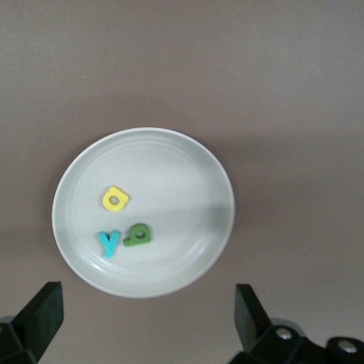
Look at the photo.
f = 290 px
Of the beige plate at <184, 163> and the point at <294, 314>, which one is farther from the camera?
point at <294, 314>
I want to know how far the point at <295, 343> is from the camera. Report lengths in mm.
101
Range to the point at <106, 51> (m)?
0.290
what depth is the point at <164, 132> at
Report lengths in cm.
29.9
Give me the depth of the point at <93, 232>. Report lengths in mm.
330
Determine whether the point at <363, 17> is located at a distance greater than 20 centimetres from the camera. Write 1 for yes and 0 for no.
1
